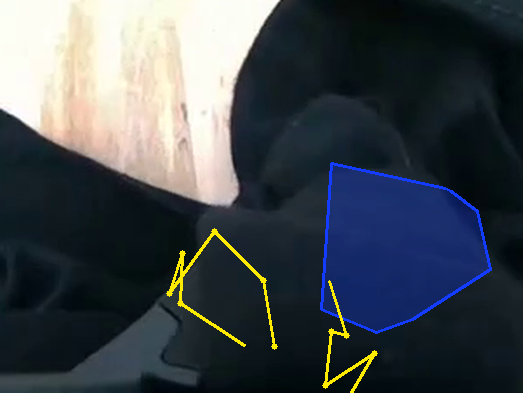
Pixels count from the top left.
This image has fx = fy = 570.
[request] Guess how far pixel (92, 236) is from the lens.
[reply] 5.4 inches.
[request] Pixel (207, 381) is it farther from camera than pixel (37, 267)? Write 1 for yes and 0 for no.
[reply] 0
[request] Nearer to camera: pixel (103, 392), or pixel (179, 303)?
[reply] Pixel (103, 392).
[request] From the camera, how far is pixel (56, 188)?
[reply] 5.4 inches.
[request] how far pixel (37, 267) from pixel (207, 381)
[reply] 3.5 inches.
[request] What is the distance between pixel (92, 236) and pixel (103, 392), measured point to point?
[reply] 4.2 inches.
